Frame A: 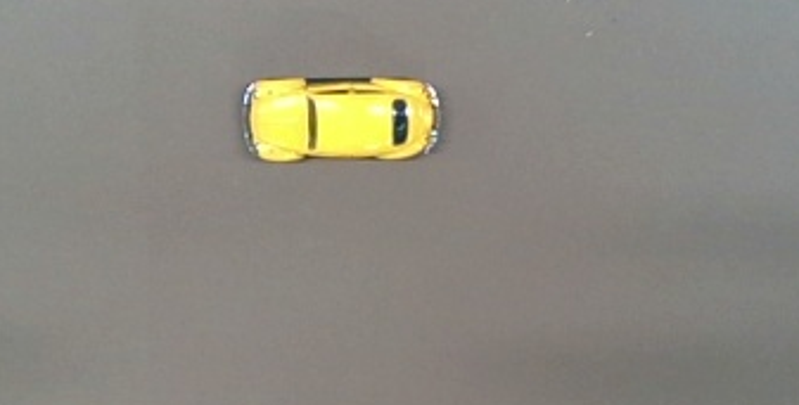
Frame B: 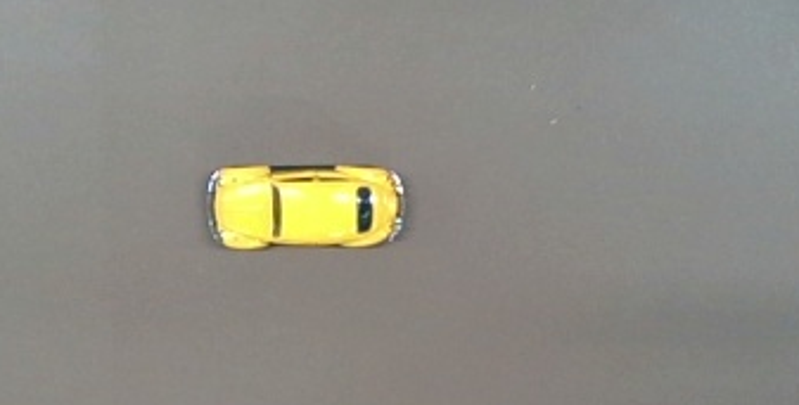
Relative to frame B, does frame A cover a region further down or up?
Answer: down
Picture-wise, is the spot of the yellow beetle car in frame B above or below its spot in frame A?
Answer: below
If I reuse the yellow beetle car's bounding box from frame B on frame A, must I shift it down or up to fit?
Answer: up
